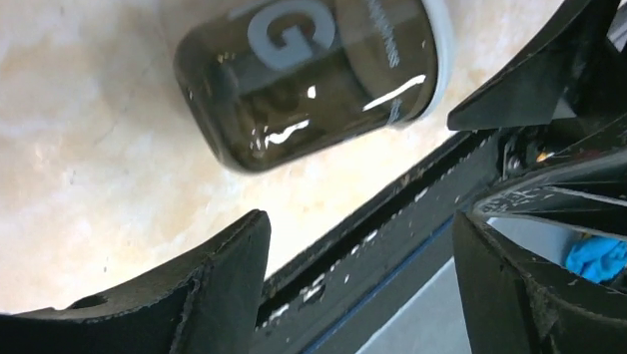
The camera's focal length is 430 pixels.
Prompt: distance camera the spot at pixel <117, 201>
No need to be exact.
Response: From where the picture was taken, the spot at pixel <117, 201> is about 8 inches away.

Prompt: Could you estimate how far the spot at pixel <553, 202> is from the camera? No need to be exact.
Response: The spot at pixel <553, 202> is at a depth of 8 inches.

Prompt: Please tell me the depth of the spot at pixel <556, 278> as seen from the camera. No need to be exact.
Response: The spot at pixel <556, 278> lies at roughly 3 inches from the camera.

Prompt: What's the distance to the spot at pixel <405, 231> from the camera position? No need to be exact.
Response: In camera coordinates, the spot at pixel <405, 231> has a depth of 15 inches.

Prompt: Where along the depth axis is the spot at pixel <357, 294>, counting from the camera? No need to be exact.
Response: Seen from the camera, the spot at pixel <357, 294> lies at a depth of 15 inches.

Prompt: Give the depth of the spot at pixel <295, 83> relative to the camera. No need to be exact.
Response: The spot at pixel <295, 83> lies at roughly 6 inches from the camera.

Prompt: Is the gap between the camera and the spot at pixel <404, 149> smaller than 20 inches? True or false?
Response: True

